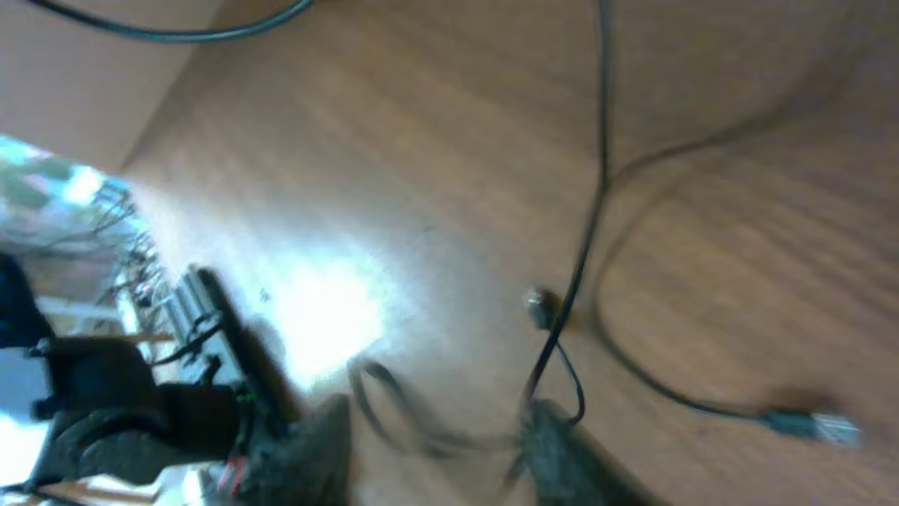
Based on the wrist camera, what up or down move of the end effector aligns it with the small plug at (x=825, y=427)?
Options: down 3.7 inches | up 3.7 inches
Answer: down 3.7 inches
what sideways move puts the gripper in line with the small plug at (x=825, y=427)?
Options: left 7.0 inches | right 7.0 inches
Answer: right 7.0 inches
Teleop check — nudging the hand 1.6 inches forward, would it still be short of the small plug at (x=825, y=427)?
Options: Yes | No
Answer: Yes
